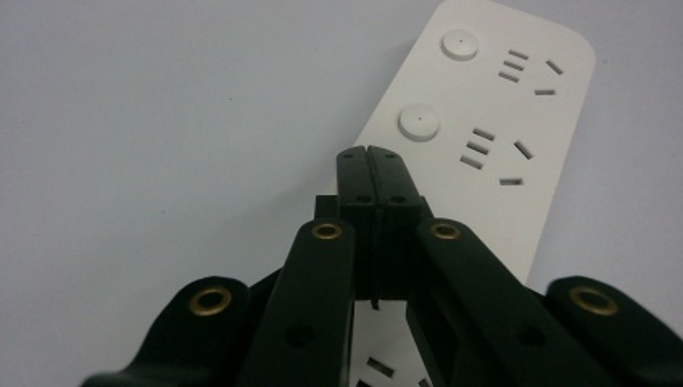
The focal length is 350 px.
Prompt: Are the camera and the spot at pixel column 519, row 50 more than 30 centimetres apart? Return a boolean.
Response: False

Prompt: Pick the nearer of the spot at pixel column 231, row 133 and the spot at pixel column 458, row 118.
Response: spot at pixel column 458, row 118

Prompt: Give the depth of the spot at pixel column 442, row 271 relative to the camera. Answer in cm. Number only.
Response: 6.5

